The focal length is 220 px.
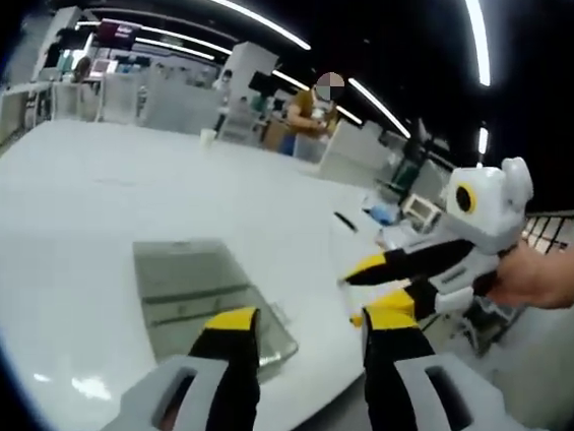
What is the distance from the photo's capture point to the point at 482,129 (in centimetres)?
254.4

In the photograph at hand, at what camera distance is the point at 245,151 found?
1.120 m

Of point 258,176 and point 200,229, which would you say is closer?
point 200,229

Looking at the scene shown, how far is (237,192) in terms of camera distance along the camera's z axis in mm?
641

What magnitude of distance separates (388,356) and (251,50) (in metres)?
5.125

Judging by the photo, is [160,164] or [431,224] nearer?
[160,164]

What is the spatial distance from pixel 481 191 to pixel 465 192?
0.052 ft

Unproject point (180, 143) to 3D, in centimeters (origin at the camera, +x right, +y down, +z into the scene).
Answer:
(-47.6, -31.2, 83.5)

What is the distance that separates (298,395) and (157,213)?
1.361 feet

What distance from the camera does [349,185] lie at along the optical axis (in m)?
1.460

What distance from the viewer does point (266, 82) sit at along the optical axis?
3.589 metres

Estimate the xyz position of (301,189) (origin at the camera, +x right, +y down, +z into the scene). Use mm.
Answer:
(61, -112, 926)

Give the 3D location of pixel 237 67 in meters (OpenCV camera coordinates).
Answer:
(-1.134, -3.109, 3.721)

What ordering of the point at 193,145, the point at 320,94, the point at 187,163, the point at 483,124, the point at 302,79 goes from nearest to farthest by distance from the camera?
the point at 187,163 → the point at 193,145 → the point at 320,94 → the point at 483,124 → the point at 302,79

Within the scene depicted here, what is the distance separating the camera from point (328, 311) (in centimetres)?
36.3

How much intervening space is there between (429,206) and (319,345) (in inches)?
44.88

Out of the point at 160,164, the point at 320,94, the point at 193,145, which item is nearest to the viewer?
the point at 160,164

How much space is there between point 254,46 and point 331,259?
4.927 meters

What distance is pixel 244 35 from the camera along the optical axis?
3396mm

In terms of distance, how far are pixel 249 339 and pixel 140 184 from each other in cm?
53.9

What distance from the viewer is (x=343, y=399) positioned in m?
0.212

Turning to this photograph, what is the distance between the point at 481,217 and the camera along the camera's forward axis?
0.118 metres

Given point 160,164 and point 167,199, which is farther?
point 160,164
